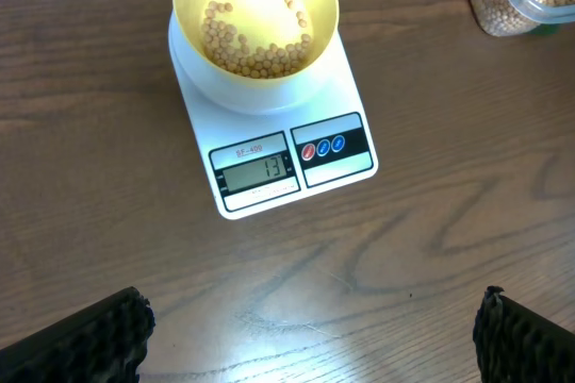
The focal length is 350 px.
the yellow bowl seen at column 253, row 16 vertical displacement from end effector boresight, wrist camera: Up 77 mm.
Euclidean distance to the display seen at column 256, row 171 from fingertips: 219 mm.
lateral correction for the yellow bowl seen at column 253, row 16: Left.
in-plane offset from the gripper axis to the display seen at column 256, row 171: Left 52 mm / down 45 mm.
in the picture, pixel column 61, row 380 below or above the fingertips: Below.
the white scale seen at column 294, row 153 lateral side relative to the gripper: Left.
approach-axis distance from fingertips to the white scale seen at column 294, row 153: 222 mm.
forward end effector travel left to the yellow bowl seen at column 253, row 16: 254 mm.
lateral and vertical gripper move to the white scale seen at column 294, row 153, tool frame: Left 20 mm / down 34 mm.
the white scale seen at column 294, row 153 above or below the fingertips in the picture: Above.
